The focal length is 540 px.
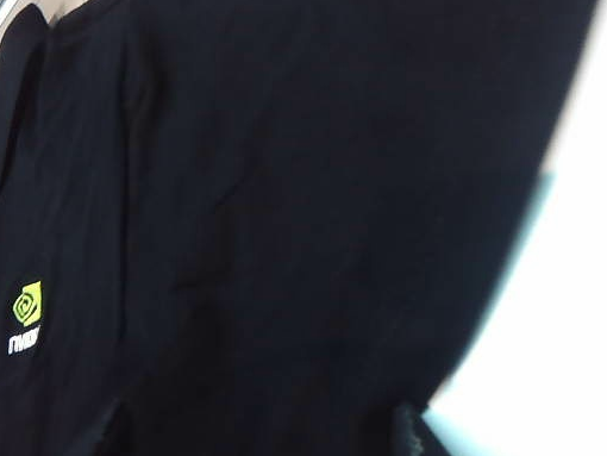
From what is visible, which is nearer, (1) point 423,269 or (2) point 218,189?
(1) point 423,269

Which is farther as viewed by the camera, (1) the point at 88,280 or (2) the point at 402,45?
(1) the point at 88,280

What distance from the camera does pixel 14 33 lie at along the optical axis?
0.37m

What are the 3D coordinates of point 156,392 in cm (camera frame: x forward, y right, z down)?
(17.4, -4.6, 5.2)

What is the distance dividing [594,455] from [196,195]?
0.14 m

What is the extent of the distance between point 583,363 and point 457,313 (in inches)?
0.98

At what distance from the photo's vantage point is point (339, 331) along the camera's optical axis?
0.424 ft

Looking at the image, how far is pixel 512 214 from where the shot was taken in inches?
4.14

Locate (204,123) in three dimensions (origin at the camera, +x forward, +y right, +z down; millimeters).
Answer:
(192, -35, -37)

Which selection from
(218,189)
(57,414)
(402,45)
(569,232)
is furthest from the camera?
(57,414)

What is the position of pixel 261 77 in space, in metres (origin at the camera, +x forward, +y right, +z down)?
(0.172, -0.014, -0.048)

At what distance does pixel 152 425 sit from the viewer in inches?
6.74

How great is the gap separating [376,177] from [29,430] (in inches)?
8.25

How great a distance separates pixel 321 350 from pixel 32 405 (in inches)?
7.12

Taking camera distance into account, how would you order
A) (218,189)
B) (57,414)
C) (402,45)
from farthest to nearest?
(57,414), (218,189), (402,45)

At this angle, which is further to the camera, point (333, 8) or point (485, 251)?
point (333, 8)

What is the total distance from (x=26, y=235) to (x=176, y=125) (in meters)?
0.15

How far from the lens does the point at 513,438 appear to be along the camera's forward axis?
0.318ft

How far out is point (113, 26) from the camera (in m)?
0.27

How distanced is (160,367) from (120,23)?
167 millimetres

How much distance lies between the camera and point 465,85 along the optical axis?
118 mm

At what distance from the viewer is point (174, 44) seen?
0.712 feet

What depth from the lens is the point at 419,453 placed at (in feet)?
0.28
